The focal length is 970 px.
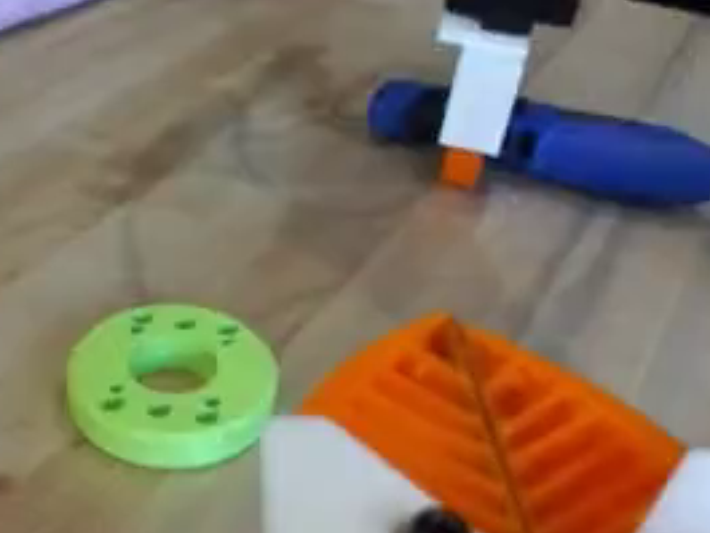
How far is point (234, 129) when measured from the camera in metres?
0.626

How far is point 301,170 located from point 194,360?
205 millimetres

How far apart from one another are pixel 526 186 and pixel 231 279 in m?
0.208

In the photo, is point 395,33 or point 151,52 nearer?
point 151,52

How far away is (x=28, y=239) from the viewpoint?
49.5cm

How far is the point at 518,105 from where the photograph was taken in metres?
0.613

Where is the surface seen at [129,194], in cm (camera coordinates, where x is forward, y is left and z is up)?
(54.5, 12.8, 4.1)

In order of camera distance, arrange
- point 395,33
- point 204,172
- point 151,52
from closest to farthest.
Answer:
point 204,172, point 151,52, point 395,33

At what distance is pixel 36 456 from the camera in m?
0.371

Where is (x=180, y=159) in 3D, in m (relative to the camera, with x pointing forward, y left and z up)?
(0.585, 0.106, 0.065)

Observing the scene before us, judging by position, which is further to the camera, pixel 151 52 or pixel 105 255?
pixel 151 52

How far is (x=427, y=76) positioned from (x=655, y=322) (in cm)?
29.6

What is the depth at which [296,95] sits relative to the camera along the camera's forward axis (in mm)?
679

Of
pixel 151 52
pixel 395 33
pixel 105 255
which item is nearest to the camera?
pixel 105 255

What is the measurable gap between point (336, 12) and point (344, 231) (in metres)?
0.341

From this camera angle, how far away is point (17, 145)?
0.577 metres

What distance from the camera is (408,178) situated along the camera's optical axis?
0.597 m

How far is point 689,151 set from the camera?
1.883ft

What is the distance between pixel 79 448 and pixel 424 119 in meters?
0.327

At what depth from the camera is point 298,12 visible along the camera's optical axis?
813 millimetres

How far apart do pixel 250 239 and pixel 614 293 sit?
18.8cm

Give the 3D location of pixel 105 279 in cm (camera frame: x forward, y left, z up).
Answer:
(47.5, 12.4, -0.6)
